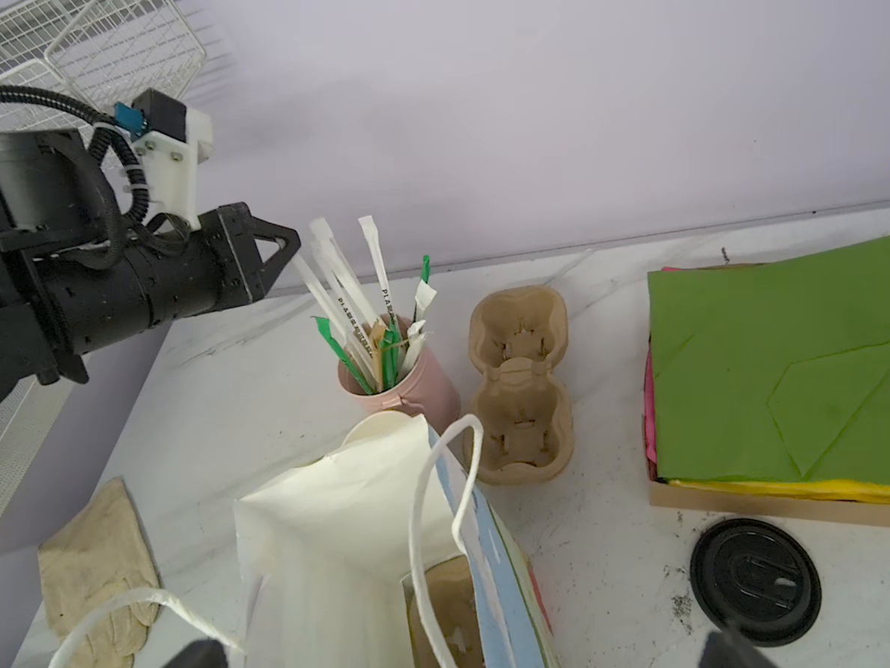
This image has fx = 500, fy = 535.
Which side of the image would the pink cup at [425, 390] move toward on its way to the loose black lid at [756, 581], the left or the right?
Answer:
Right.
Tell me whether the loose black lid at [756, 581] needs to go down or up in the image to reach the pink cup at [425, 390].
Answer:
Up.
